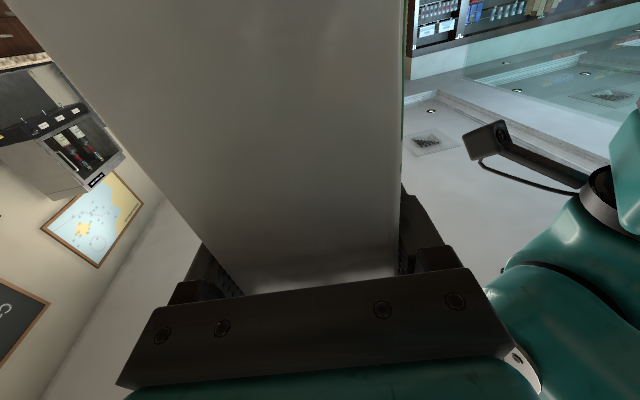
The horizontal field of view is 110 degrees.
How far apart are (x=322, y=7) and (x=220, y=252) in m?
0.074

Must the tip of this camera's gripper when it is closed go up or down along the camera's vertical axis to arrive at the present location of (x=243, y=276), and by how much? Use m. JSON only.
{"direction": "down", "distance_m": 0.024}

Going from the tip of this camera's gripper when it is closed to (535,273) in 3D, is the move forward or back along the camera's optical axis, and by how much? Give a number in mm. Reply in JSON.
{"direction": "forward", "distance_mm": 29}

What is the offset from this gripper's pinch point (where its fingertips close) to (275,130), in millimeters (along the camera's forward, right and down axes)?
(-80, -7, -21)

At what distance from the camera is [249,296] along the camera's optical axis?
68mm

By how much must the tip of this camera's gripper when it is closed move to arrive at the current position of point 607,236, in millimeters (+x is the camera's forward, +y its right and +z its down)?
(6, 176, 16)

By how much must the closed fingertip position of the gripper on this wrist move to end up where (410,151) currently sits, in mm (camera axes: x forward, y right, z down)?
(3116, 1299, -700)

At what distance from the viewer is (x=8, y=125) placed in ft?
5.135

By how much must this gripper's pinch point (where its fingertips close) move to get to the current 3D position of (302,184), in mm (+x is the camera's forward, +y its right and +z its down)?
(-71, -2, -10)

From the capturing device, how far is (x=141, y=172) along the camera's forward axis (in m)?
2.930

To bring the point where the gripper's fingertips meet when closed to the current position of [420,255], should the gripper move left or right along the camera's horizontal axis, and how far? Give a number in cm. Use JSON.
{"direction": "right", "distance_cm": 3.5}

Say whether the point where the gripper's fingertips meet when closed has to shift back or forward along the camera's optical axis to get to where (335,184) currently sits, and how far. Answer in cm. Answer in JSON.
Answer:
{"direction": "back", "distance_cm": 7.0}

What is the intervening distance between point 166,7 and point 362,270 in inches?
3.50

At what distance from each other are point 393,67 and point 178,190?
0.060 meters

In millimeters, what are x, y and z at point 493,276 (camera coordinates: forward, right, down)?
(1732, 1325, 584)

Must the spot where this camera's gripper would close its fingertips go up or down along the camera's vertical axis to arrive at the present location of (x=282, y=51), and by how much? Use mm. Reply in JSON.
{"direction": "up", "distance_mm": 33}

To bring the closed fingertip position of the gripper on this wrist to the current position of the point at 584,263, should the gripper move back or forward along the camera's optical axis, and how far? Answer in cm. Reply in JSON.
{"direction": "forward", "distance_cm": 1.8}

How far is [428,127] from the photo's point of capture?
370.2 cm

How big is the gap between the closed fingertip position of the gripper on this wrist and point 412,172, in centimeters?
301.6

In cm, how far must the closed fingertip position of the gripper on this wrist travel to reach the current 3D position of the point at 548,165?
17.1
